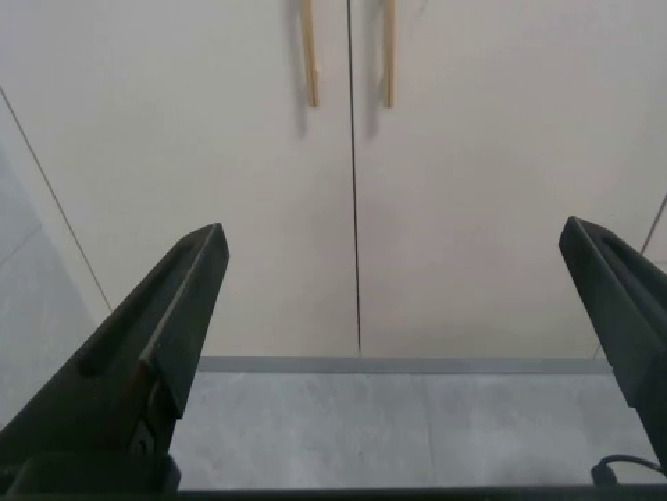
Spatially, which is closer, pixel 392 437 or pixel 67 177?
pixel 67 177

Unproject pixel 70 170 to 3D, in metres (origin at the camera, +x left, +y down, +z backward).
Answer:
(0.343, -0.104, -0.604)

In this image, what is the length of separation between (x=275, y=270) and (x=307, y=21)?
1.160 ft

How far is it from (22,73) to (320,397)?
0.67 metres

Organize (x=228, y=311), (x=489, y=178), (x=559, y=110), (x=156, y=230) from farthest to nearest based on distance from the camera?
(x=228, y=311) > (x=156, y=230) > (x=489, y=178) > (x=559, y=110)

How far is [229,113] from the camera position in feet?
1.78

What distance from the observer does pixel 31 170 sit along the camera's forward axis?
60.8cm

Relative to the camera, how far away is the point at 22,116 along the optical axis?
1.850 ft

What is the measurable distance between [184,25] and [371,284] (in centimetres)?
41.6

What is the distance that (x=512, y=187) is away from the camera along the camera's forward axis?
57.1 cm

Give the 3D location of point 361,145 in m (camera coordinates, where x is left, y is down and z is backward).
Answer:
(-0.035, -0.128, -0.553)

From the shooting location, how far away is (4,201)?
597 millimetres

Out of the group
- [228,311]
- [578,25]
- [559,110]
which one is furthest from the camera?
[228,311]

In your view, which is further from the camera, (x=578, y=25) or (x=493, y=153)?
(x=493, y=153)

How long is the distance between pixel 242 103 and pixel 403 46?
0.640 ft

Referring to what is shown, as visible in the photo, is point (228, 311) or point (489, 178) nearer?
point (489, 178)

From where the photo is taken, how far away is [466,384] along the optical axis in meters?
0.85

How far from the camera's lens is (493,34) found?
46.6cm

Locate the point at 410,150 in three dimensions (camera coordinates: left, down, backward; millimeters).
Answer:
(-95, -122, -553)

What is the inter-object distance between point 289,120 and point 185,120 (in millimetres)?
126

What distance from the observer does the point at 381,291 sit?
696mm

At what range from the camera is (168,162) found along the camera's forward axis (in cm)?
58.7

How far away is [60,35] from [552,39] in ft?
1.74
